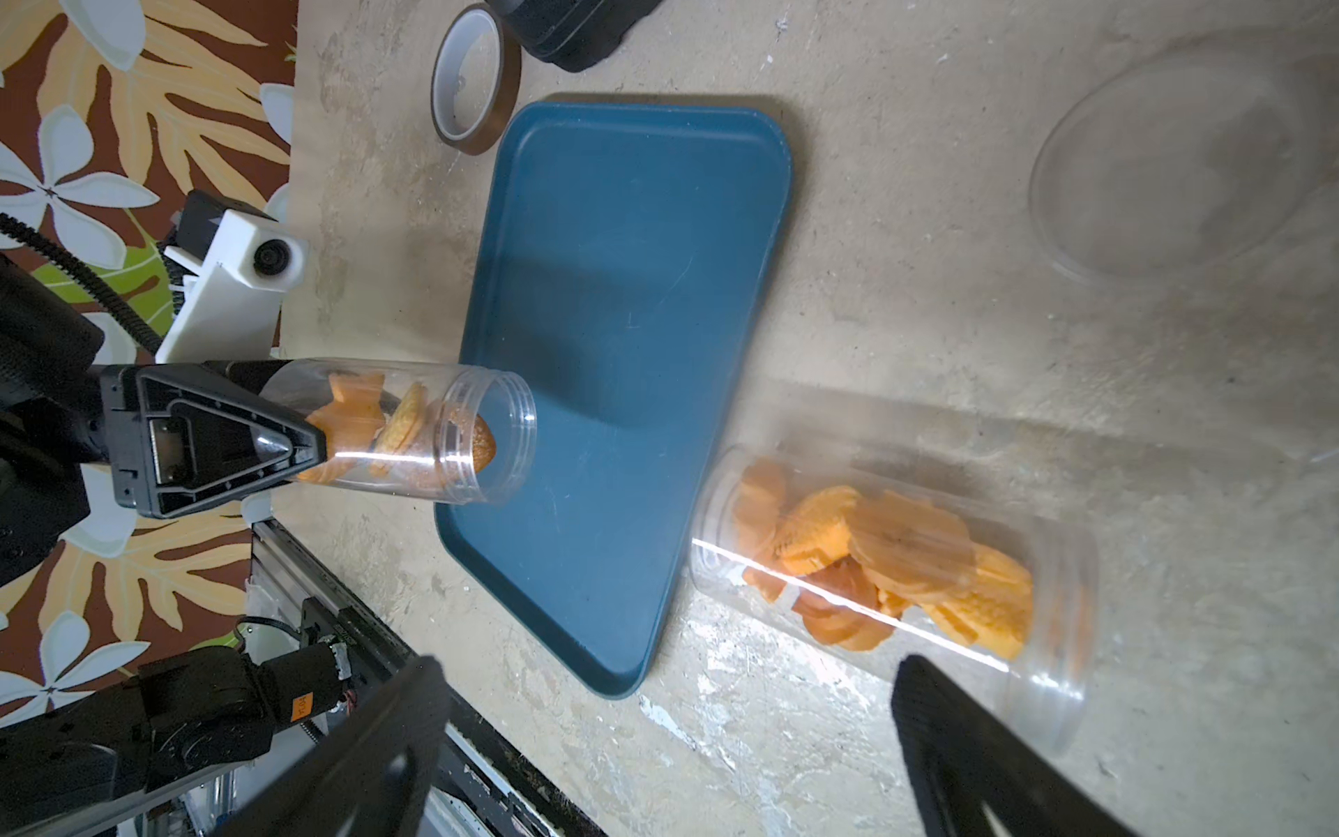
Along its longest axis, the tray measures 0.309 metres.
